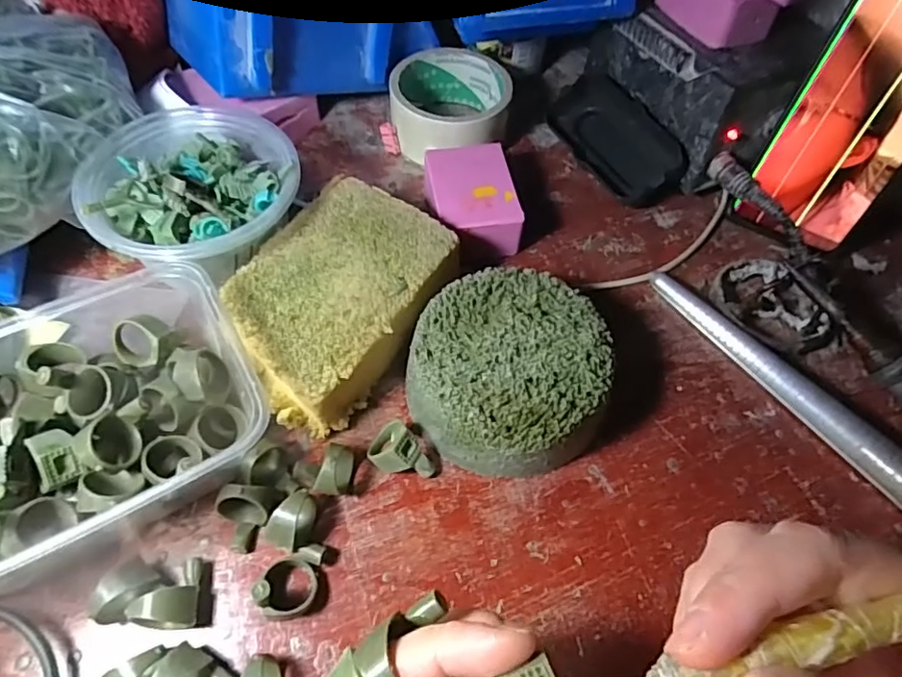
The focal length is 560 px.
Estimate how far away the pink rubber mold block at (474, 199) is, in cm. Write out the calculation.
Opposite edges: (497, 142), (498, 256)
True size ~ 7.5 cm
Size in the image = sqrt((498 - 497)**2 + (256 - 142)**2) = 114 px
Distance = focal length * true size / size in the image = 560 * 7.5 / 114 = 36.8 cm
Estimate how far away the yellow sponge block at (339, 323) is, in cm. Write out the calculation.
Opposite edges: (428, 213), (278, 423)
True size ~ 14.5 cm
Size in the image = sqrt((428 - 278)**2 + (423 - 213)**2) = 258 px
Distance = focal length * true size / size in the image = 560 * 14.5 / 258 = 31.5 cm
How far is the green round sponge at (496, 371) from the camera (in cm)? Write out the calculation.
Opposite edges: (406, 371), (615, 371)
True size ~ 11.1 cm
Size in the image = 615 - 406 = 209 px
Distance = focal length * true size / size in the image = 560 * 11.1 / 209 = 29.7 cm
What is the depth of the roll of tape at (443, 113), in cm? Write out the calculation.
Opposite edges: (388, 97), (512, 97)
True size ~ 9.1 cm
Size in the image = 512 - 388 = 124 px
Distance = focal length * true size / size in the image = 560 * 9.1 / 124 = 41.1 cm
